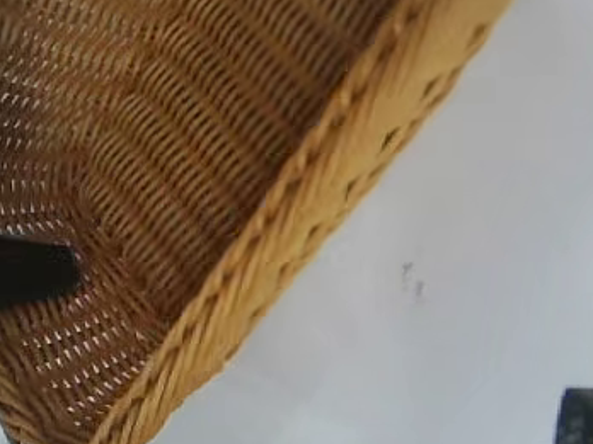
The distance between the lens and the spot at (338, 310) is 337 millimeters.
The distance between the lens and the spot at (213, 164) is 371 millimeters.
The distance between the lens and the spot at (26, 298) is 345 millimeters.
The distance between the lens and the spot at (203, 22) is 379 millimeters.
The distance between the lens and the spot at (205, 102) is 376 millimeters.
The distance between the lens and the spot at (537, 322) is 292 millimeters.
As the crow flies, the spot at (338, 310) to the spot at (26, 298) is 124 millimeters.
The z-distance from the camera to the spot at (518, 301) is 296 millimeters.
